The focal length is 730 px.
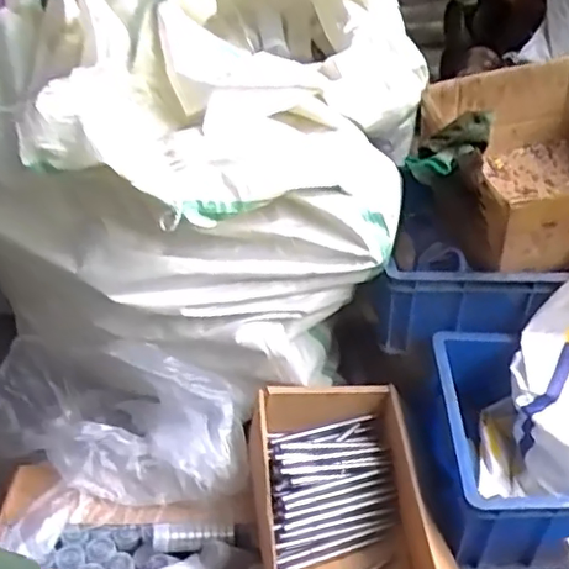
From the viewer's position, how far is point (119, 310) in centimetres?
92.3

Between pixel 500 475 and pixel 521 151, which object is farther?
pixel 521 151

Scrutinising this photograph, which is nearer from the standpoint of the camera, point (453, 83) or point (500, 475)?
point (500, 475)

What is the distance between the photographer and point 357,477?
37.78 inches

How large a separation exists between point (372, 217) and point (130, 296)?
310 mm

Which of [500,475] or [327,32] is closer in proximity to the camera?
[500,475]

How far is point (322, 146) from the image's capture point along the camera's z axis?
0.921 m

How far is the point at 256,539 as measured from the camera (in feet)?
3.001

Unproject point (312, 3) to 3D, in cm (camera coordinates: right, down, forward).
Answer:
(4.3, -39.5, 107.2)

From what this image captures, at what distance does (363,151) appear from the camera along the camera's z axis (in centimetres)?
94.8

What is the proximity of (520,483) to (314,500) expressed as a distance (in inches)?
10.79

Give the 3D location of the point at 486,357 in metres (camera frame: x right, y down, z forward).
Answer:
(0.294, 0.105, 1.034)

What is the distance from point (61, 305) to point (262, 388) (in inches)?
11.07

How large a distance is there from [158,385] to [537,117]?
27.27 inches

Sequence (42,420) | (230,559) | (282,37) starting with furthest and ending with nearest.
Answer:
(282,37) → (42,420) → (230,559)

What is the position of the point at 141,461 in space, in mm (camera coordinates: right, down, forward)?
(-190, 236, 975)

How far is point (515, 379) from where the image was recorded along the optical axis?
94.7 centimetres

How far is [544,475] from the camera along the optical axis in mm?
907

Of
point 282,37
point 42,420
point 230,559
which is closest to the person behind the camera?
point 230,559

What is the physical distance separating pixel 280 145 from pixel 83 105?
0.235 m

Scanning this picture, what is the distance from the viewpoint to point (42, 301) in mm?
980

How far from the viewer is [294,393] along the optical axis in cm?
99.7

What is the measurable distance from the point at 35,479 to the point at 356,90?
0.677m
